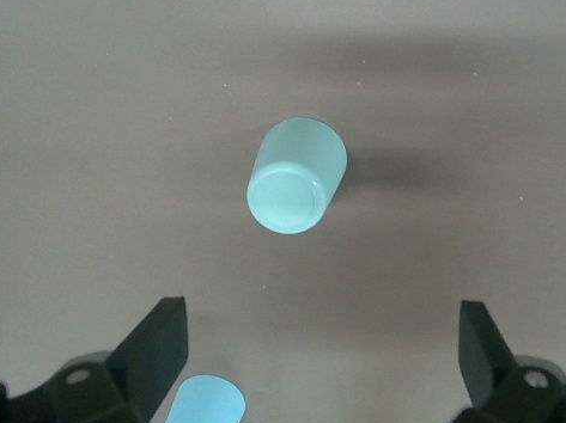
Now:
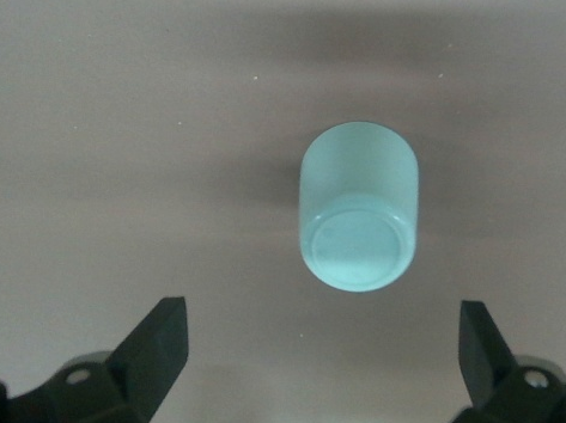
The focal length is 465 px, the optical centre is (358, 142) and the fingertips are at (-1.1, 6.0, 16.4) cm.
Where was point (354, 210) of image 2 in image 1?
[282, 173]
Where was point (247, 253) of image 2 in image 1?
[219, 219]
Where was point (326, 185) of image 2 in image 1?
[267, 157]
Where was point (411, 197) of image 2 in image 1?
[332, 170]
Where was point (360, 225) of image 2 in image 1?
[286, 184]
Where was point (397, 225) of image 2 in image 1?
[314, 186]
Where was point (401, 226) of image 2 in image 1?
[316, 187]
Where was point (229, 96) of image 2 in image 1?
[206, 98]
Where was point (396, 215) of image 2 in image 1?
[314, 180]
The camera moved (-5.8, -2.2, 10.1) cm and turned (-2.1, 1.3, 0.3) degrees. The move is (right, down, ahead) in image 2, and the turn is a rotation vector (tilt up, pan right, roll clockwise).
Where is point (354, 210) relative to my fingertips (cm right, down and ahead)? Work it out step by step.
Same point in image 1: (282, 173)
Lens distortion: small
With the camera's turn undone = (282, 173) rotated by (2.1, -1.3, -0.3) degrees = (271, 156)
Disparity in x = 271 - 354 = -83 px
Pixels from centre = 271 - 358 = -87 px
Depth = (focal length * move right - pixels from centre * move ahead) / disparity = (465 * (-5.8) - (-87) * 10.1) / (-83) = (-2697 - (-878.7)) / (-83) = -1818.3 / (-83) = 21.9 cm
Right of the camera = (x - centre x) * depth / focal length = (354 - 358) * 21.9 / 465 = -0.2 cm
Down from the camera = (y - centre y) * depth / focal length = (210 - 142) * 21.9 / 465 = 3.2 cm
Offset = (right, down, depth) - fingertips = (-0.2, 3.2, 21.9) - (-1.1, 6.0, 16.4) = (0.9, -2.8, 5.5) cm
Would closing now pinch that exact spot? no
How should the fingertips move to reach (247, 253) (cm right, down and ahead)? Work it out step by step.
Same point in image 1: (219, 219)
Lens distortion: small
With the camera's turn undone = (219, 219) rotated by (2.1, -1.3, -0.3) degrees = (209, 203)
Disparity in y = 203 - 253 = -50 px
Pixels from centre = 203 - 142 = 61 px
Depth = (focal length * move down - pixels from centre * move ahead) / disparity = (465 * (-2.2) - 61 * 10.1) / (-50) = (-1023 - 616.1) / (-50) = -1639.1 / (-50) = 32.8 cm
Right of the camera = (x - centre x) * depth / focal length = (247 - 358) * 32.8 / 465 = -7.8 cm
Down from the camera = (y - centre y) * depth / focal length = (253 - 142) * 32.8 / 465 = 7.8 cm
Offset = (right, down, depth) - fingertips = (-7.8, 7.8, 32.8) - (-1.1, 6.0, 16.4) = (-6.7, 1.8, 16.4) cm
Would closing now pinch that exact spot? no
